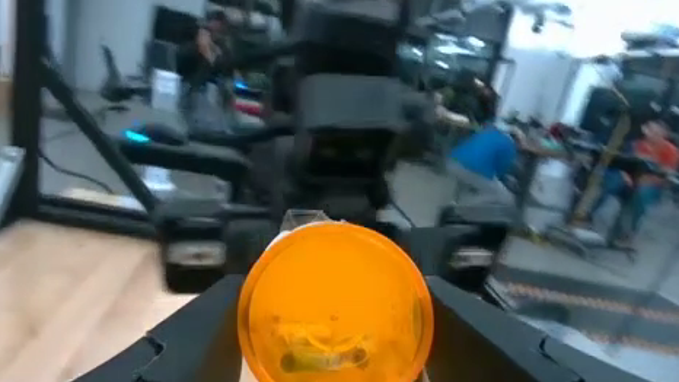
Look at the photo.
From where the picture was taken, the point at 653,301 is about 3.67 metres away.
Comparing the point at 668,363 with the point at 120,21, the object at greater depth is the point at 120,21.
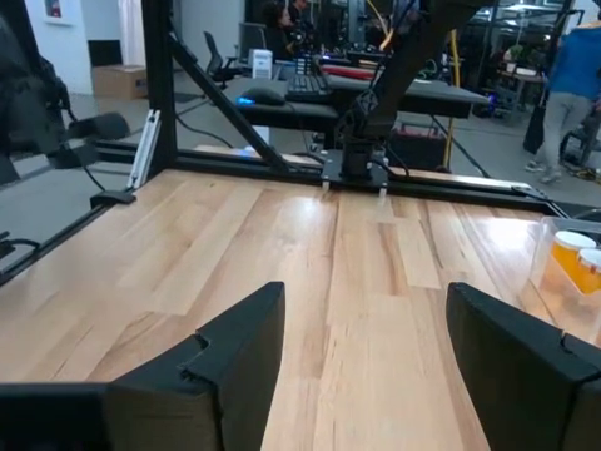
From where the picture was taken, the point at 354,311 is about 0.43 metres away.
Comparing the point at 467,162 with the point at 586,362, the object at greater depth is the point at 467,162.
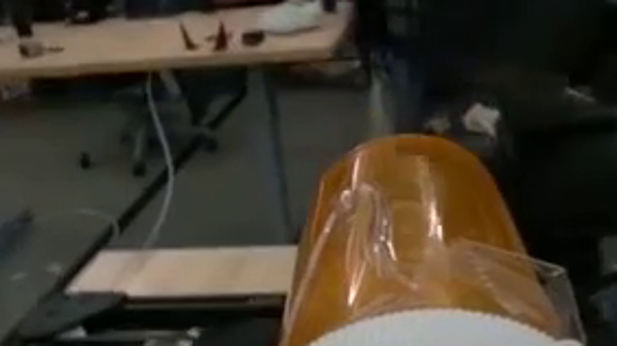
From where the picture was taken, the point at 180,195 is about 2.98 metres away.
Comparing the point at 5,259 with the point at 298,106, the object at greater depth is the point at 298,106.
